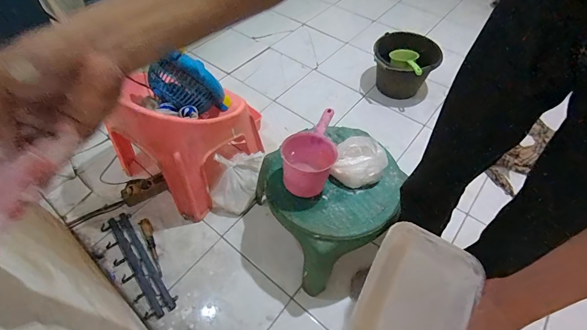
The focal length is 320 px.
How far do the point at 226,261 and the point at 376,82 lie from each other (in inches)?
39.69

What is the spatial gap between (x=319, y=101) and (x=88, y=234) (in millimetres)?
1000

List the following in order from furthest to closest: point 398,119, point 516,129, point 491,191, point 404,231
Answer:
point 398,119 > point 491,191 > point 516,129 > point 404,231

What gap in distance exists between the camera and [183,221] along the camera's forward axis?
3.540ft

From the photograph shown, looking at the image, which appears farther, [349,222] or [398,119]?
[398,119]

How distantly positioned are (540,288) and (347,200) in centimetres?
51.1

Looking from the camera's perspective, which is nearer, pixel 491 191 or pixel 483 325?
pixel 483 325

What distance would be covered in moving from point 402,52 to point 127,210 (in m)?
1.222

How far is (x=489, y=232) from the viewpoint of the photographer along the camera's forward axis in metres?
0.603

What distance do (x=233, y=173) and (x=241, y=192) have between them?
2.89 inches

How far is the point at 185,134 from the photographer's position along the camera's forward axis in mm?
883

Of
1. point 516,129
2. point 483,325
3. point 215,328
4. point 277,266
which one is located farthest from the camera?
point 277,266

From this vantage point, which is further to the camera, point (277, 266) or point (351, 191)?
point (277, 266)

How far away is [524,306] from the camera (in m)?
0.340

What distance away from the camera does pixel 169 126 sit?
32.76 inches

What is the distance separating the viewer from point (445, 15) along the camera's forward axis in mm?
1836

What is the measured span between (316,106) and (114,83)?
3.944ft

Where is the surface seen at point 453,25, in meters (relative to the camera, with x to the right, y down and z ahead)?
(0.902, -0.791, 1.774)

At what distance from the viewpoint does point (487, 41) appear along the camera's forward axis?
1.671ft

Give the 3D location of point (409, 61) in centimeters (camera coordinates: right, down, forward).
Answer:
(47.3, -42.7, 129.2)

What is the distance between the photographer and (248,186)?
108.7cm

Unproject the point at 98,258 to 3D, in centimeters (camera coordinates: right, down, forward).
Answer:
(-60.7, 29.1, 100.1)

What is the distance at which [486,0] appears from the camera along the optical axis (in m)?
1.893
